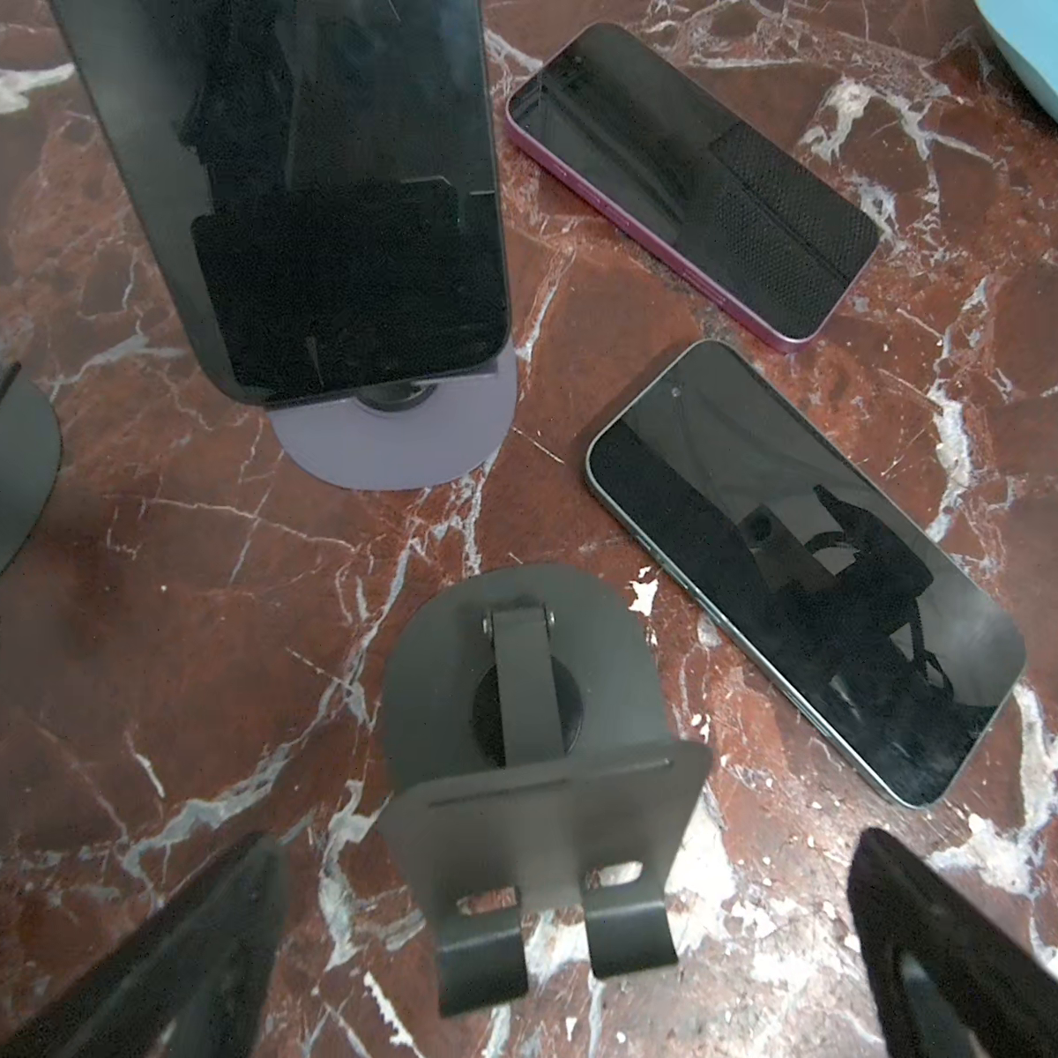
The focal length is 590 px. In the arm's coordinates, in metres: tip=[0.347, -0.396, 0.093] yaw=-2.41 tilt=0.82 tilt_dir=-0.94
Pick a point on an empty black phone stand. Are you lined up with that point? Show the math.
Empty black phone stand: pixel (531, 724)
Going straight down, the gripper lands at: (539, 815)
Gap right in the image ≈ -0.004 m
Gap up in the image ≈ 0.022 m
Image right, in the arm's axes = (cos(yaw), sin(yaw)) = (cos(-2.41), sin(-2.41)) = (-0.744, -0.668)
Image up, in the arm's axes = (-sin(yaw), cos(yaw)) = (0.668, -0.744)
Move = gap right · image right + gap up · image up = -0.004 · (-0.744, -0.668) + 0.022 · (0.668, -0.744) = (0.018, -0.014) m
New position = tip + move = (0.347, -0.396) + (0.018, -0.014) = (0.365, -0.410) m
Length of the move = √(0.018² + (-0.014)²) = 0.023 m
Lined up (within 0.02 m)? 0.023 ≥ 0.02, so no
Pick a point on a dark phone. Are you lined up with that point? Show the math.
Dark phone: pixel (807, 567)
Going straight down, the gripper lands at: (539, 815)
Gap right in the image ≈ 0.086 m
Gap up in the image ≈ 0.069 m
Image right, in the arm's axes = (cos(yaw), sin(yaw)) = (cos(-2.41), sin(-2.41)) = (-0.744, -0.668)
Image up, in the arm's axes = (-sin(yaw), cos(yaw)) = (0.668, -0.744)
Move = gap right · image right + gap up · image up = 0.086 · (-0.744, -0.668) + 0.069 · (0.668, -0.744) = (-0.018, -0.109) m
New position = tip + move = (0.347, -0.396) + (-0.018, -0.109) = (0.329, -0.505) m
Length of the move = √((-0.018)² + (-0.109)²) = 0.110 m
Lined up (within 0.02 m)? 0.110 ≥ 0.02, so no
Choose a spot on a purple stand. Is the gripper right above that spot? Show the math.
Purple stand: pixel (394, 448)
Going straight down, the gripper lands at: (539, 815)
Gap right in the image ≈ -0.050 m
Gap up in the image ≈ 0.105 m
Image right, in the arm's axes = (cos(yaw), sin(yaw)) = (cos(-2.41), sin(-2.41)) = (-0.744, -0.668)
Image up, in the arm's axes = (-sin(yaw), cos(yaw)) = (0.668, -0.744)
Move = gap right · image right + gap up · image up = -0.050 · (-0.744, -0.668) + 0.105 · (0.668, -0.744) = (0.107, -0.045) m
New position = tip + move = (0.347, -0.396) + (0.107, -0.045) = (0.454, -0.441) m
Length of the move = √(0.107² + (-0.045)²) = 0.116 m
Lined up (within 0.02 m)? 0.116 ≥ 0.02, so no
